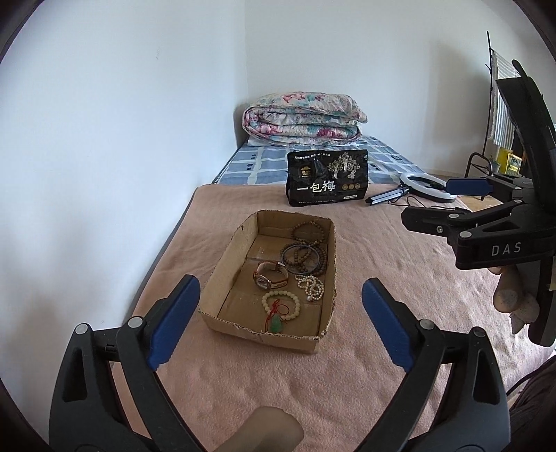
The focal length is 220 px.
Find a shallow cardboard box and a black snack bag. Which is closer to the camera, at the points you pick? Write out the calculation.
Shallow cardboard box: pixel (230, 306), depth ≈ 31.5 cm
Black snack bag: pixel (319, 176), depth ≈ 56.3 cm
Compare the depths: 31.5 < 56.3
Answer: shallow cardboard box
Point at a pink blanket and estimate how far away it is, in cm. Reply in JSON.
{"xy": [217, 377], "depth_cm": 22.1}
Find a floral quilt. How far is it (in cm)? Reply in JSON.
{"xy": [292, 118], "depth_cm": 114.2}
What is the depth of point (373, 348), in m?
0.246
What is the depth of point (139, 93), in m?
0.321
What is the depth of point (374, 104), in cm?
147.1
